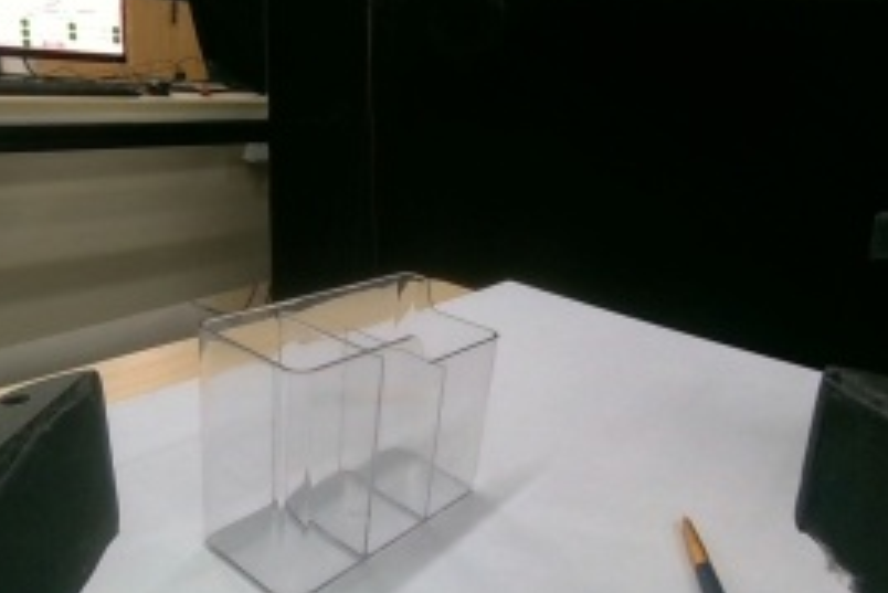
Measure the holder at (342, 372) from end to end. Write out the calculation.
True size ~ 12.2 cm
Edges: (345, 291), (353, 566)
Apparent size = sqrt((353 - 345)**2 + (566 - 291)**2) = 275 px
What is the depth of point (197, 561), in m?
0.299
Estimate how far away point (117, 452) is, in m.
0.369
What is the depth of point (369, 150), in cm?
142.1
